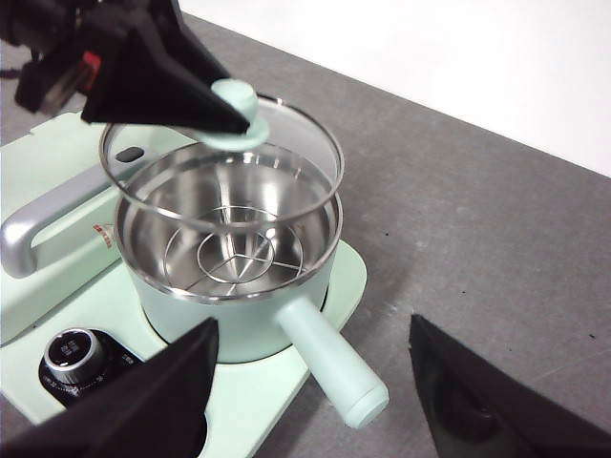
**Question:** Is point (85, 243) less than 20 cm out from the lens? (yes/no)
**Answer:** no

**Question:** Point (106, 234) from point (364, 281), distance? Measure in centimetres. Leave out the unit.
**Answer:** 21.7

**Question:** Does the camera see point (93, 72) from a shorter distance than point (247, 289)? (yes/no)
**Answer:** yes

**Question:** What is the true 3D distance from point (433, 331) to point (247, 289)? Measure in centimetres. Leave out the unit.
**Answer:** 22.6

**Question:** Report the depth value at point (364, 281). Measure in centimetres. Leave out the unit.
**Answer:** 37.8

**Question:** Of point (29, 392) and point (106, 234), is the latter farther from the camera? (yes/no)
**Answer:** yes

